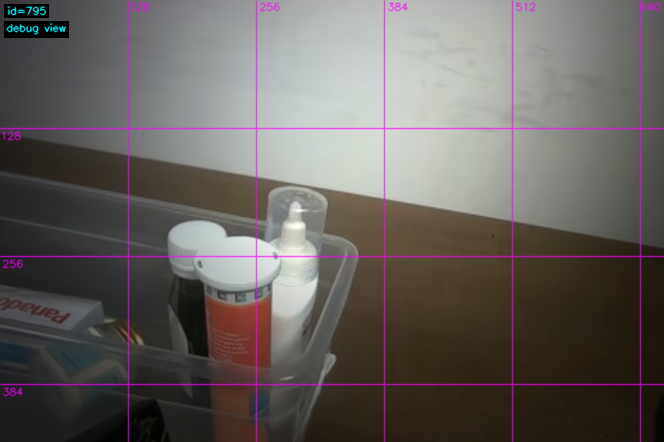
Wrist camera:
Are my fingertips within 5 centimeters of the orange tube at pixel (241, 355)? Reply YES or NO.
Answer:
NO
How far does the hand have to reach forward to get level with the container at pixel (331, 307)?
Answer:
14.4 centimeters in the pointing direction.
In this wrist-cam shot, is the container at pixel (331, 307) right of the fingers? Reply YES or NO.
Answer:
NO
